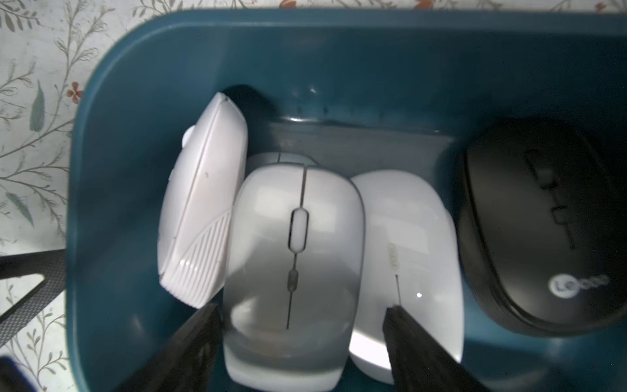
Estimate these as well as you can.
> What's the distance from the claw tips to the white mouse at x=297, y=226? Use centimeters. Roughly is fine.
around 4 centimetres
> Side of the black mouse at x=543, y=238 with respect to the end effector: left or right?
right
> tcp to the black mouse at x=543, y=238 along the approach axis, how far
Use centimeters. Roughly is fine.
around 2 centimetres
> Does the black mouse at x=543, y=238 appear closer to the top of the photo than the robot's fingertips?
yes
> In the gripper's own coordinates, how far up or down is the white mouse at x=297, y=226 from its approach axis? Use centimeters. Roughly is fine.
4 centimetres up
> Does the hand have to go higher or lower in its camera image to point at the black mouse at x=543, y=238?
up
